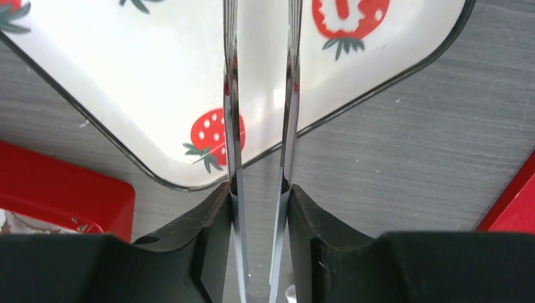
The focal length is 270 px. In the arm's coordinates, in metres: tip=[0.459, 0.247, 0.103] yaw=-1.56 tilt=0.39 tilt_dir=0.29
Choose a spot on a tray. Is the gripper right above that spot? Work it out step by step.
Tray: at (127, 53)
Spot straight below the gripper: (271, 129)
Offset right in the picture ~ -0.107 m
Offset up in the picture ~ 0.057 m
Picture right, in the arm's axes = (cos(yaw), sin(yaw)) = (cos(-1.56), sin(-1.56)) = (0.011, -1.000)
Picture up, in the arm's axes = (-sin(yaw), cos(yaw)) = (1.000, 0.011)
Move = offset right * picture right + offset up * picture up = -0.107 * (0.011, -1.000) + 0.057 * (1.000, 0.011) = (0.056, 0.108) m
New position = tip + move = (0.459, 0.247) + (0.056, 0.108) = (0.515, 0.355) m
Length of the move = sqrt(0.056**2 + 0.108**2) = 0.122 m
Lined up (within 0.02 m)? 0.122 >= 0.02, so no
